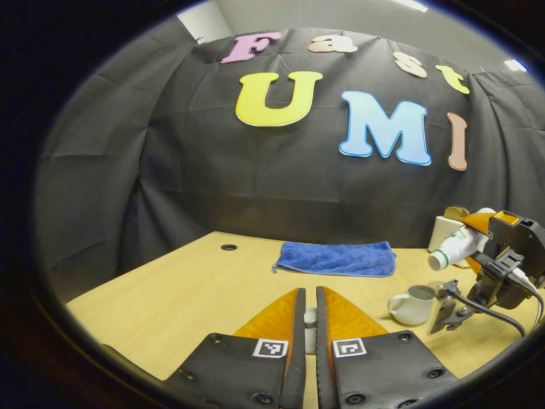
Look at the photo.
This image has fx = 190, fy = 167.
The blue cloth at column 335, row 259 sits 0.499 meters from the camera.
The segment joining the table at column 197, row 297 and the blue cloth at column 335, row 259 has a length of 0.389 meters.
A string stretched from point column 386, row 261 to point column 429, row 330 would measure 0.321 meters.
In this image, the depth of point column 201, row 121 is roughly 0.667 meters.
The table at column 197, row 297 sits 0.312 meters from the camera.
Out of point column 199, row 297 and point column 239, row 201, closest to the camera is point column 199, row 297.
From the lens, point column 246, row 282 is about 0.401 meters away.
